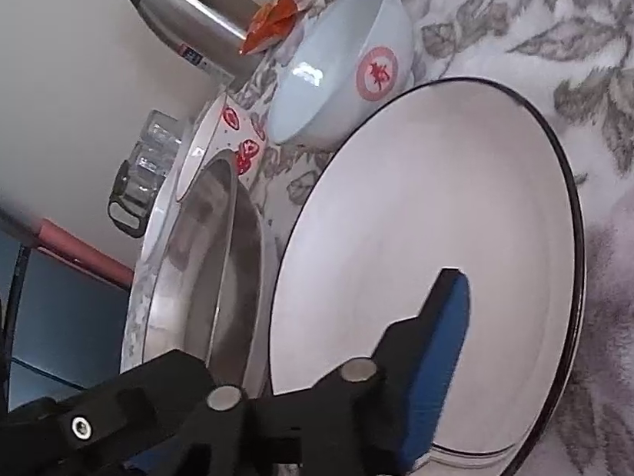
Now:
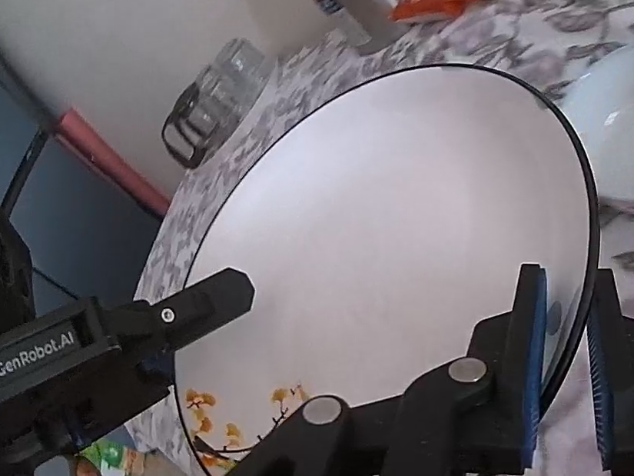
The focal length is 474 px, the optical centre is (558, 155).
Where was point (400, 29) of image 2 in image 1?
[256, 59]
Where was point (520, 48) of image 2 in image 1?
hidden
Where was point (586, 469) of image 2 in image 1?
hidden
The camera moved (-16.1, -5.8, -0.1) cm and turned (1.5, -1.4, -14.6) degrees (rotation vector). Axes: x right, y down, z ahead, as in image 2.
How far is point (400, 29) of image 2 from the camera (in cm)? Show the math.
Match in image 1: (256, 59)
Lens distortion: too large to triangulate
Depth ≈ 56.2 cm
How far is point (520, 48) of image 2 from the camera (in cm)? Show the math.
Match in image 1: hidden, so can't triangulate
Depth ≈ 42.7 cm
